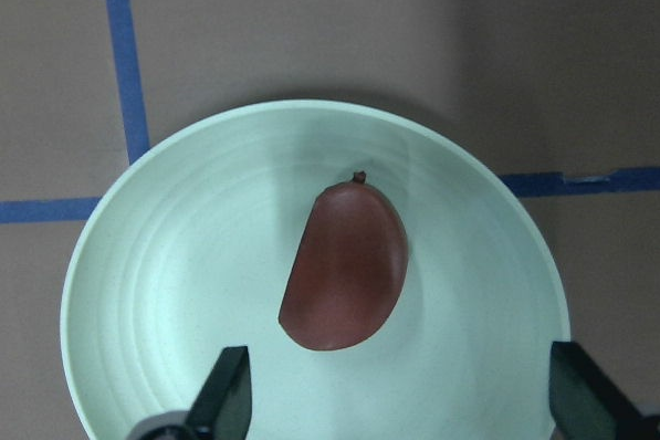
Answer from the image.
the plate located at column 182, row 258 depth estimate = 21.8 cm
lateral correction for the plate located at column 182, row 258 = Left
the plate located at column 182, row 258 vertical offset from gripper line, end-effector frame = 1.6 cm up
